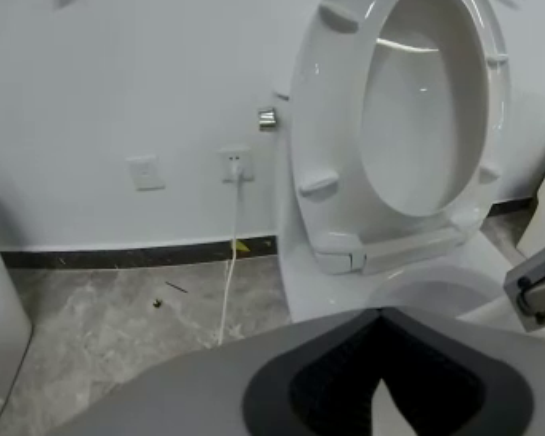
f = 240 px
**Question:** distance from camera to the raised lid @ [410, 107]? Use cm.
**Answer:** About 27.5cm.

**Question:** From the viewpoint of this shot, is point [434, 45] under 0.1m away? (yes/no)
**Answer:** No.

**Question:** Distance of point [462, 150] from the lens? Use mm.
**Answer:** About 274mm.

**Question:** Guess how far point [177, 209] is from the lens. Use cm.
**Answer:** About 73.5cm.

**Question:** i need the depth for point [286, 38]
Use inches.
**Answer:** About 18.0in.

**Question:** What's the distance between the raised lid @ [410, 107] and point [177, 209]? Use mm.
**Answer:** About 665mm.

